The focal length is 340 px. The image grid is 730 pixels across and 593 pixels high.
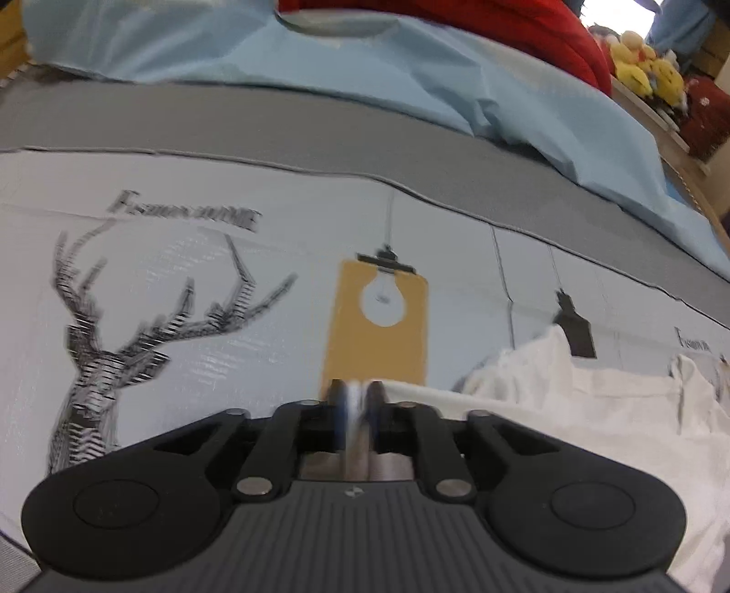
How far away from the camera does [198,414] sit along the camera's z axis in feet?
0.491

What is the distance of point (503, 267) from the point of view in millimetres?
251

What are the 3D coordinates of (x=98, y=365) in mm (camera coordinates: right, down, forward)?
(-141, 32, 146)

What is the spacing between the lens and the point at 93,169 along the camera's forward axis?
0.700 ft

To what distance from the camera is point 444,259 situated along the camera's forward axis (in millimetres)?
238

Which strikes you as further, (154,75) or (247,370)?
(154,75)

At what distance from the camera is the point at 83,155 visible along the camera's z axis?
0.220 meters

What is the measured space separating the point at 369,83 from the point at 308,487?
40.9cm

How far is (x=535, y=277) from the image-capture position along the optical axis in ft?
0.840

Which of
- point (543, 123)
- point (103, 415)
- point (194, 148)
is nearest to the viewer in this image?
point (103, 415)

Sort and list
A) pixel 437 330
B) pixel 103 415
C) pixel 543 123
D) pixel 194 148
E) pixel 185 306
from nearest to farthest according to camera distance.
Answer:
1. pixel 103 415
2. pixel 185 306
3. pixel 437 330
4. pixel 194 148
5. pixel 543 123

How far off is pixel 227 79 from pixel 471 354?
38.4 centimetres

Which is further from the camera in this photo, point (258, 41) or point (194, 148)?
point (258, 41)

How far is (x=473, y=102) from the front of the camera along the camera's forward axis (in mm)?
339

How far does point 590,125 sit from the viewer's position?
0.348m

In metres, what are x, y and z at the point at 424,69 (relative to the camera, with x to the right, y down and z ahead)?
(0.084, -0.293, 0.341)

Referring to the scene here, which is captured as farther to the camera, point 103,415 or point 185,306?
point 185,306

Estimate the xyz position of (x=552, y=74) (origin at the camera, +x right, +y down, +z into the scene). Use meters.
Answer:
(0.265, -0.314, 0.323)

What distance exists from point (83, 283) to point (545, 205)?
0.423 metres

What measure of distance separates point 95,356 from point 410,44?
0.452 meters

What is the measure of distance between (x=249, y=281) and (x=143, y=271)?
7.0 cm

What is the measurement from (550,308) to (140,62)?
539 millimetres

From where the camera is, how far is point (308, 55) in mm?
333
